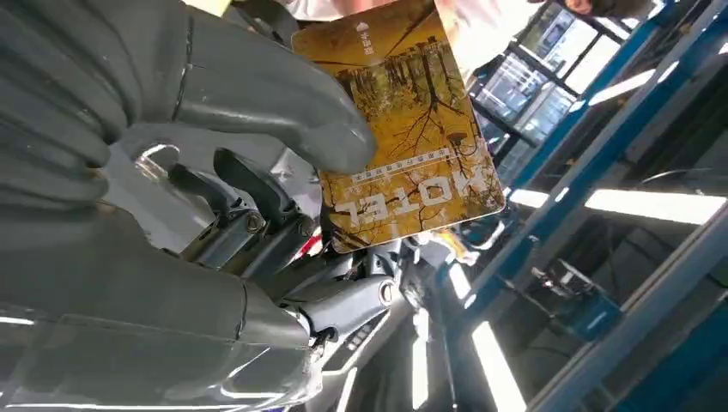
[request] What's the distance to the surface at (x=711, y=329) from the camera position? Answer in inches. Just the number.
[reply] 55.0
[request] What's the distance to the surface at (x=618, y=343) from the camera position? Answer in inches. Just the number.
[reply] 67.8
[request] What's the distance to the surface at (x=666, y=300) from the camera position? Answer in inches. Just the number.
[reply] 66.2
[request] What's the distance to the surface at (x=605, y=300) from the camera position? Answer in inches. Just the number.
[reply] 64.1
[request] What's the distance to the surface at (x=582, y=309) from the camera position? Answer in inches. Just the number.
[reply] 66.0
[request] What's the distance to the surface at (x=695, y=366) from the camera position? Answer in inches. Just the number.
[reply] 55.2
